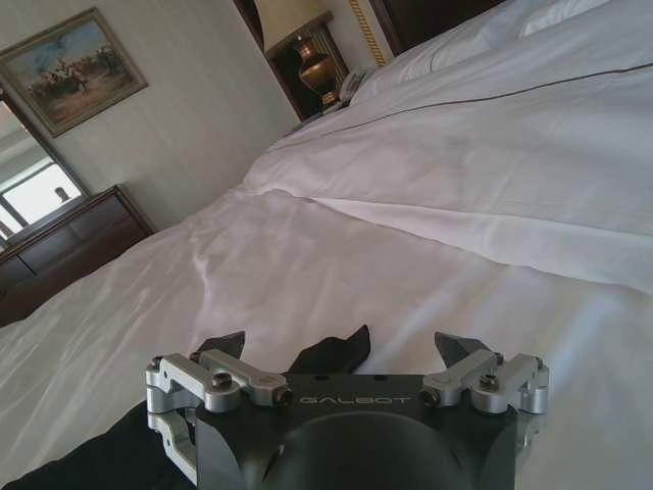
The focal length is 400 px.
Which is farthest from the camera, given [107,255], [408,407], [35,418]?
[107,255]

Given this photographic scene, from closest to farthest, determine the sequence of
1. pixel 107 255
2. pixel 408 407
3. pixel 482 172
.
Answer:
1. pixel 408 407
2. pixel 482 172
3. pixel 107 255

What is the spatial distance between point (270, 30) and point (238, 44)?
1302 mm

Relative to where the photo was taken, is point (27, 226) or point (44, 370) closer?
point (44, 370)

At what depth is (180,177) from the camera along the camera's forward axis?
3.208m

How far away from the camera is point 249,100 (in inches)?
130.04

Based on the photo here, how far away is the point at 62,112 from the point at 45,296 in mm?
1313

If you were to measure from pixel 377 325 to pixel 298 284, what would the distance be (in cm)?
13.3

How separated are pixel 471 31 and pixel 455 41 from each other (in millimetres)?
48

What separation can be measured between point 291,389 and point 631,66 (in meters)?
0.384

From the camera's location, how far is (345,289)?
37.1 centimetres

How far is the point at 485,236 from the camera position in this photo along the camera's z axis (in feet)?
0.978

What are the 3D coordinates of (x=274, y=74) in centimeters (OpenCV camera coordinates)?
(-39.4, -143.9, 329.0)

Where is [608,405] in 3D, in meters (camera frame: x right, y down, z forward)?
(0.130, 0.072, 0.180)

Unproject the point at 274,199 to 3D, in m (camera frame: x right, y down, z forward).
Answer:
(-0.097, -0.098, 0.812)

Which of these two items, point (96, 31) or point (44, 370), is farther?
point (96, 31)

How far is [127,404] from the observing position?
42.8 centimetres

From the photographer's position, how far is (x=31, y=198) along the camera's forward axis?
2832 millimetres

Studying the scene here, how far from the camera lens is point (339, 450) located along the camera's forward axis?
3.96 inches

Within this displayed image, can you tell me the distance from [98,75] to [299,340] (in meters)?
3.286

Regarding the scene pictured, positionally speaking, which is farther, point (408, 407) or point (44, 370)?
point (44, 370)

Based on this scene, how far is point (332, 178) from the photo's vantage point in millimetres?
639

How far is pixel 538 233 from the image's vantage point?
255mm
